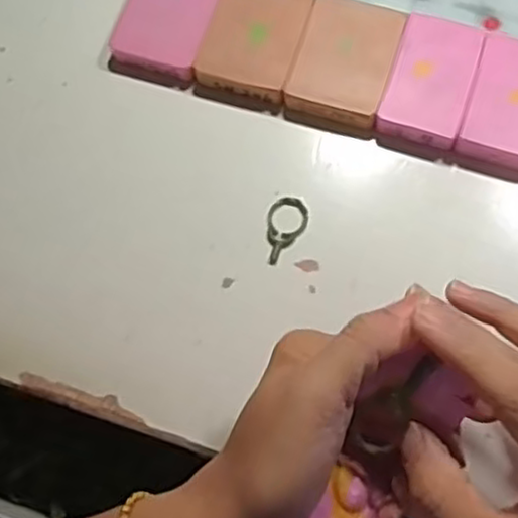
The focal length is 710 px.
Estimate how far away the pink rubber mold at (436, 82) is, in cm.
40.1
